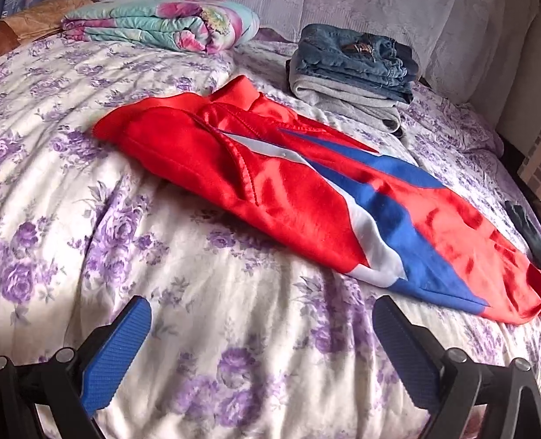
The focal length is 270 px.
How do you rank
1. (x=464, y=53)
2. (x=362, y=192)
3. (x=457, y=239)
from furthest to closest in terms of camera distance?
(x=464, y=53) > (x=457, y=239) > (x=362, y=192)

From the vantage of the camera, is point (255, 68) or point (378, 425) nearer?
point (378, 425)

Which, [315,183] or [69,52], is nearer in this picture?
[315,183]

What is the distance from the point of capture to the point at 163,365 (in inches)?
4.06

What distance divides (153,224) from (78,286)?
6.2cm

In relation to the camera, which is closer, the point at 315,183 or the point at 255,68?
the point at 315,183

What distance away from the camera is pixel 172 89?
0.276 meters

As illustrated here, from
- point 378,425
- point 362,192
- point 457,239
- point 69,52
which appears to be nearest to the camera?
point 378,425

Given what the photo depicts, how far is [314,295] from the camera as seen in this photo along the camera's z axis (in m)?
0.147

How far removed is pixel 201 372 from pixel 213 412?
0.82 inches

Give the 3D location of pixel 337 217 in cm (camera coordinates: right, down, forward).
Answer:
(4.6, -0.1, 18.1)

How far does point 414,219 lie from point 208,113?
210mm

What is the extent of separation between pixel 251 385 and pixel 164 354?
1.68 inches

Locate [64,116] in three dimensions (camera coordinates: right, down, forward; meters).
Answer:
(-0.184, -0.095, 0.178)

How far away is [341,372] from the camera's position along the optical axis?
118mm

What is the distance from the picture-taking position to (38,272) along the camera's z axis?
0.094 metres

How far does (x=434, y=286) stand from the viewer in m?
0.173

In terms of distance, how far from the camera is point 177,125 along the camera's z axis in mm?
164

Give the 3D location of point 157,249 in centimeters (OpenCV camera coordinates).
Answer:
(-6.4, 1.7, 14.5)

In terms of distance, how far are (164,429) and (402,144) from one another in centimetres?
56.5

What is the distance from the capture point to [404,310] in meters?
0.156

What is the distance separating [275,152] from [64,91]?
254 mm

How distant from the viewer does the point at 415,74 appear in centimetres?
41.3
